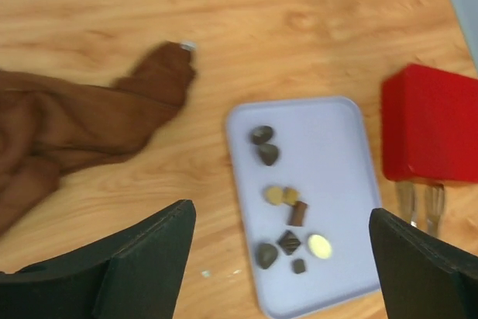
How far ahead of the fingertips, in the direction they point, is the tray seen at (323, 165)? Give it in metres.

0.260 m

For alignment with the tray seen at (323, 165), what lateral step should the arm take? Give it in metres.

0.059 m to the right

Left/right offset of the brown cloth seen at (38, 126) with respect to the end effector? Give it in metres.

0.285 m to the left

